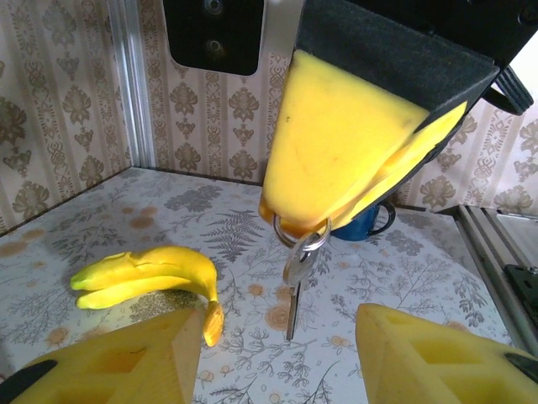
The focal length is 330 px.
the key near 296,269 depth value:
83 mm
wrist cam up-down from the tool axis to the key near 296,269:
20 mm up
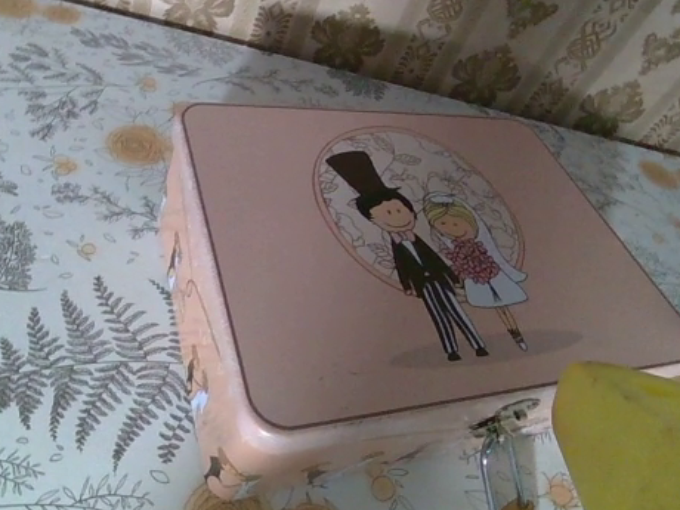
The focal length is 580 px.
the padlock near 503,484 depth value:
292 mm
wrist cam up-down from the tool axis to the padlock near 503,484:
192 mm down
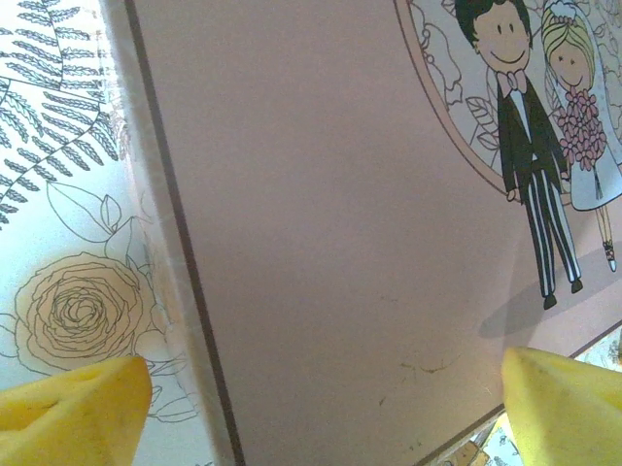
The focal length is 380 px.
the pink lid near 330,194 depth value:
82 mm
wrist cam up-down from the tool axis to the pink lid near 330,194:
43 mm up
